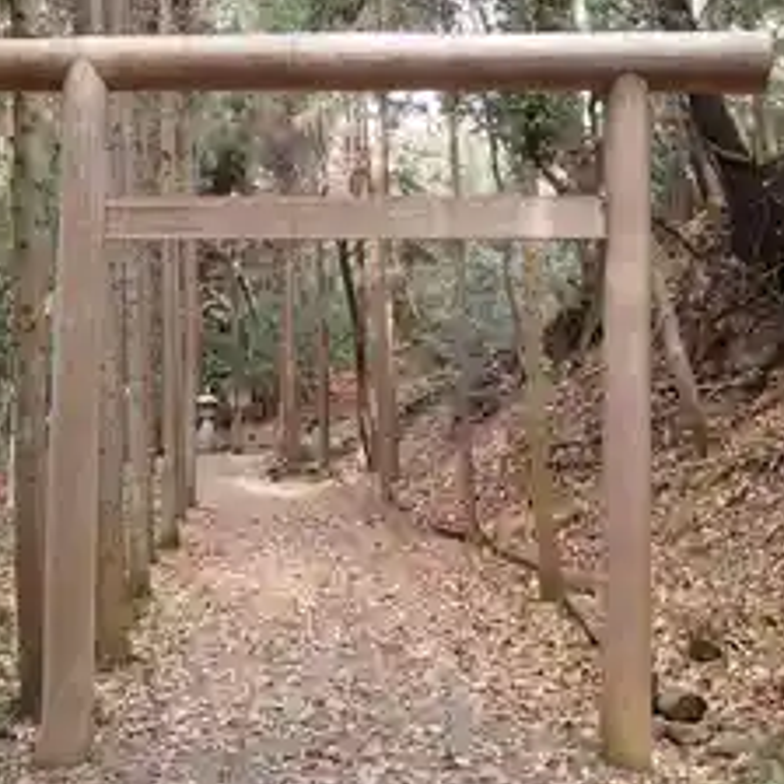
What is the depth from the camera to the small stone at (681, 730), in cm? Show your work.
Edge pixels: (656, 730), (712, 736)
True size parallel to the image plane ≈ 31.4 cm
Apparent size = √((712 − 656)² + (736 − 730)²) = 56 px
Focal length ≈ 1220 px
Distance = focal length × true size / apparent size = 1220 × 31.4 / 56 = 684.1 cm
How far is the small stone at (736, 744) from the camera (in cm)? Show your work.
Edge pixels: (708, 744), (758, 744)
True size parallel to the image plane ≈ 27.0 cm
Apparent size = 758 − 708 = 50 px
Distance = focal length × true size / apparent size = 1220 × 27.0 / 50 = 658.8 cm
